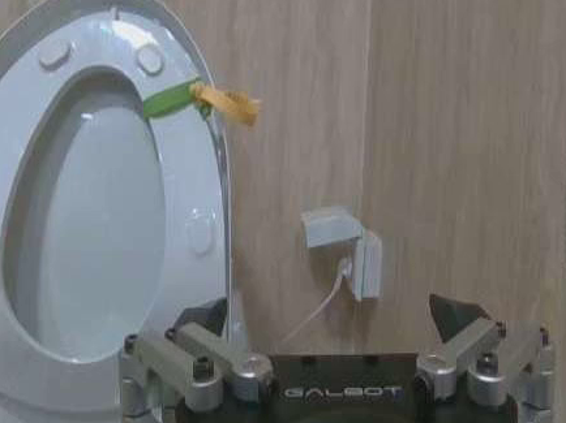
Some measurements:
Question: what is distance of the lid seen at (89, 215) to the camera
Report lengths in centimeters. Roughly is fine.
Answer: Roughly 64 cm.

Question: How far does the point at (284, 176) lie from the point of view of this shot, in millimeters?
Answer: Close to 965 mm.

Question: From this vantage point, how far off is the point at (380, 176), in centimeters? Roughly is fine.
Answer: About 86 cm from the camera.

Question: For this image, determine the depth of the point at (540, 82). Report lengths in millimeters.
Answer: Roughly 407 mm from the viewpoint.

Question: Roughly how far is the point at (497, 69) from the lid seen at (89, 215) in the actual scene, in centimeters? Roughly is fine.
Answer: Straight line: 58 cm.

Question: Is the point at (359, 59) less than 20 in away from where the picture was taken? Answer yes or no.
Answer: no

